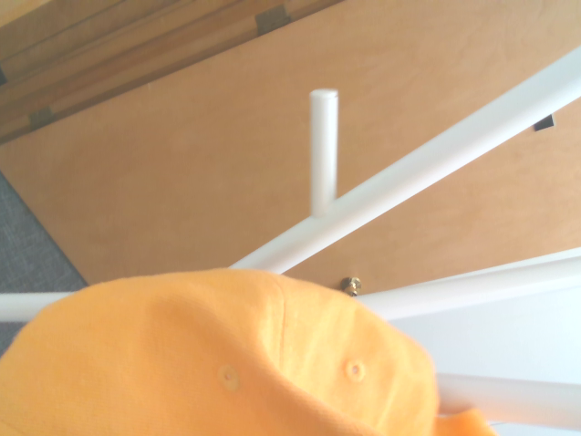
- the camera and the surface at (x=18, y=116) less than 2.8m apart?
- Yes.
- Say the depth of the surface at (x=178, y=117).
- 1.59m.
- From the surface at (x=509, y=127), how far is the surface at (x=178, y=117)?
- 1.44m.
- Could you estimate how far the surface at (x=469, y=221) is from the camera?
- 1.65m.
- Depth to the surface at (x=160, y=260), please.
- 1.92m.
- How far would I have to move to get from the surface at (x=160, y=260) to the surface at (x=440, y=345) in a straight line?
- 1.02m.
- I'm trying to figure out if the surface at (x=509, y=127) or the surface at (x=440, y=345) is closer to the camera. Which?
- The surface at (x=509, y=127).
- Camera distance of the surface at (x=378, y=87)?
- 1.47m.
